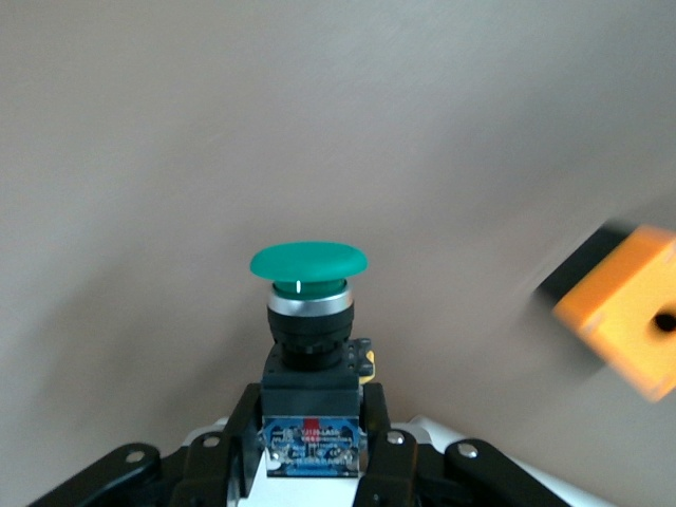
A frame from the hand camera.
Quick one: depth of the point at [252, 21]? I need it in inches. Answer in JSON. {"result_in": 10.3}
The point at [42, 135] — depth? I need it in inches. Answer in JSON. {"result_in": 11.0}
Estimate how far the point at [625, 469] lies from the point at [540, 195] in the physical scene. I need it in inches. Answer in JSON. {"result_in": 10.0}
In this photo, does the point at [625, 469] lie less than 20 in from the point the shot was taken from? Answer in JSON. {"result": true}
Which of these two is further from the camera: the point at [540, 195], the point at [327, 452]? Answer in JSON. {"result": "point at [540, 195]"}
Camera-to-point at [188, 165] range? I need it in inches. Answer in JSON. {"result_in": 11.2}
What's the range from the camera to the point at [601, 127]? I need it in inches. Answer in JSON. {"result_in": 10.9}
